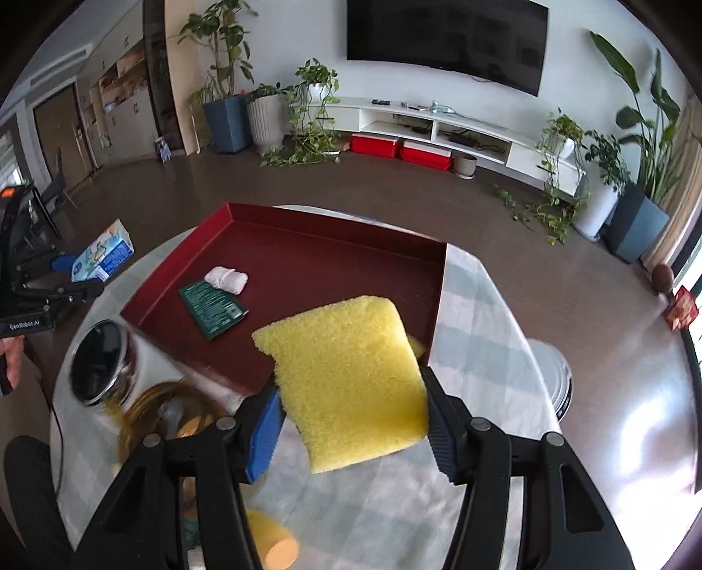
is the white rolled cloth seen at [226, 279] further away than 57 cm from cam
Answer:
No.
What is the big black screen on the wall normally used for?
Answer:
Watching shows and films
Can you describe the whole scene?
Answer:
A table with a pale checked cloth stands in a living room, holding a dark red tray and several small items. In the foreground, a black gripper is over the table, and another one is partly visible on the left. Potted plants and a long white cabinet line the far wall beneath a mounted screen.
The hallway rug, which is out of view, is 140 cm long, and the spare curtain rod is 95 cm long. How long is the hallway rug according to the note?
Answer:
The hallway rug is 140 cm long.
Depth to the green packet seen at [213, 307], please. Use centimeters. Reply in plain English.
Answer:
Roughly 28.8 cm from the viewpoint.
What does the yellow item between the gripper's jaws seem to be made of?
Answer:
Soft, porous sponge material
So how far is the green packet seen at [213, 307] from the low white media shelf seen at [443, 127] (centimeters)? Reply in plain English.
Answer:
My estimate is 181.2 cm.
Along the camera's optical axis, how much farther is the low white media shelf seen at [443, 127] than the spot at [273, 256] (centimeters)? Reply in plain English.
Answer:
108.0 cm behind.
